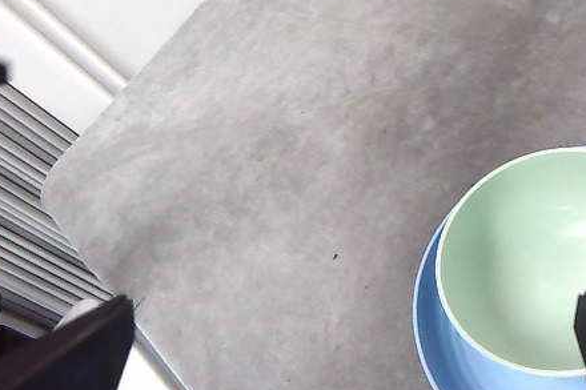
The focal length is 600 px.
Prompt: What's the straight-line gap from fingertip to the green bowl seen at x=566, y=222?
Options: 457 mm | 280 mm
Response: 280 mm

